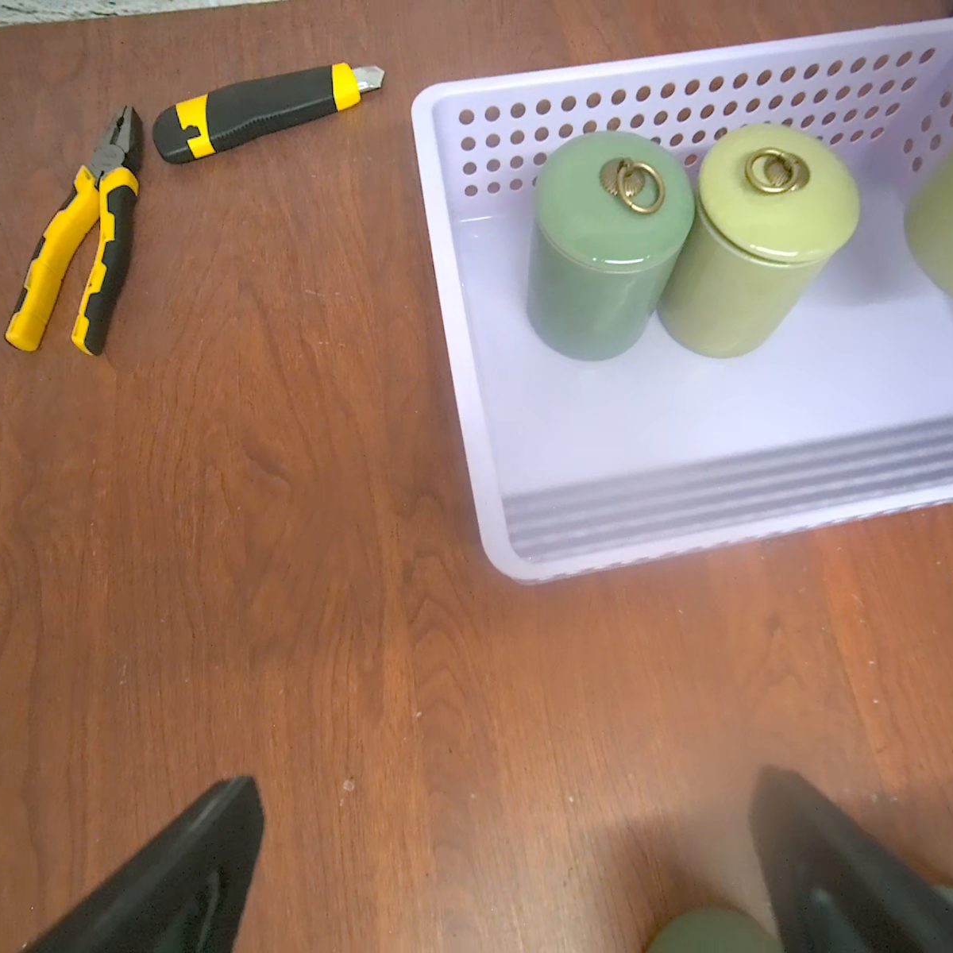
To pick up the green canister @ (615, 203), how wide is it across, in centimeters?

7.1cm.

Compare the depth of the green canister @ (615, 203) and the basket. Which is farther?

The basket.

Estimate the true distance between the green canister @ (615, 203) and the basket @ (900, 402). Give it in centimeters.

21.7cm.

